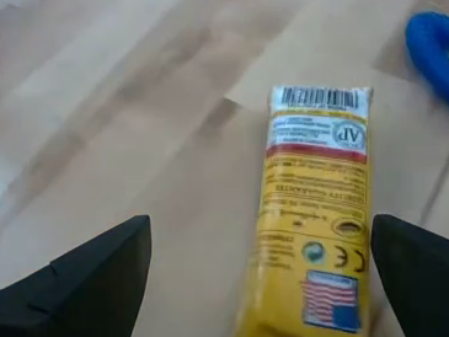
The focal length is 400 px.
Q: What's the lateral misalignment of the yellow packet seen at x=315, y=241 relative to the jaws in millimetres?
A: 13 mm right, approximately.
